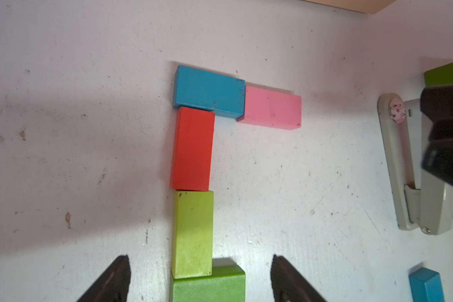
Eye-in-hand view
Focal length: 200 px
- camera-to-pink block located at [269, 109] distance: 7 inches.
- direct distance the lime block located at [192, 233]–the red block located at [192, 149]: 2 inches.
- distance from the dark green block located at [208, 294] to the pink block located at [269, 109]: 6 inches.
